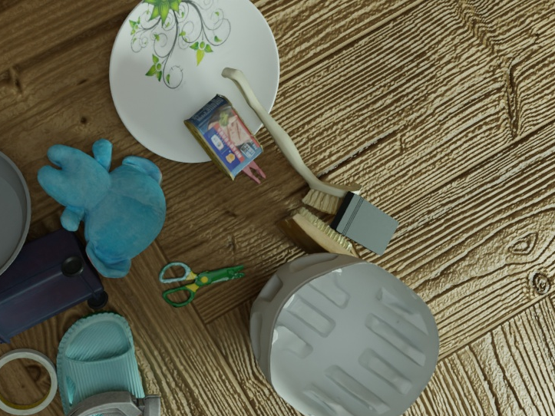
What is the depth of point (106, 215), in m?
0.858
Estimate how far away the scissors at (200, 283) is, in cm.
101.0
